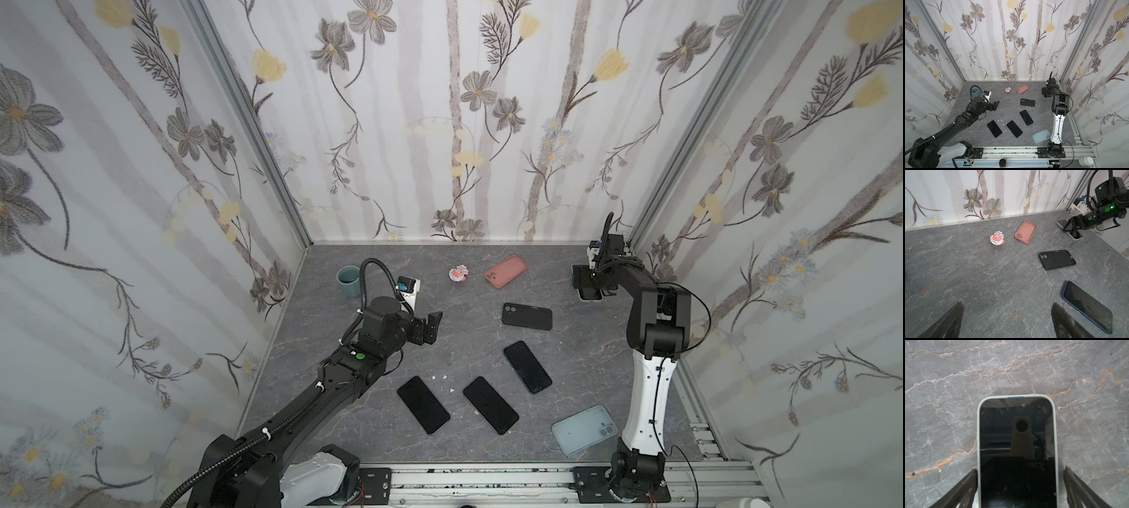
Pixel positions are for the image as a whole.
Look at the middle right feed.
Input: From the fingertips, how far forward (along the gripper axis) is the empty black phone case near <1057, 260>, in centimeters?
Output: 27.1 cm
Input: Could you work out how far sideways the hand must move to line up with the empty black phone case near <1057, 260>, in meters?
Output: 0.212 m to the right
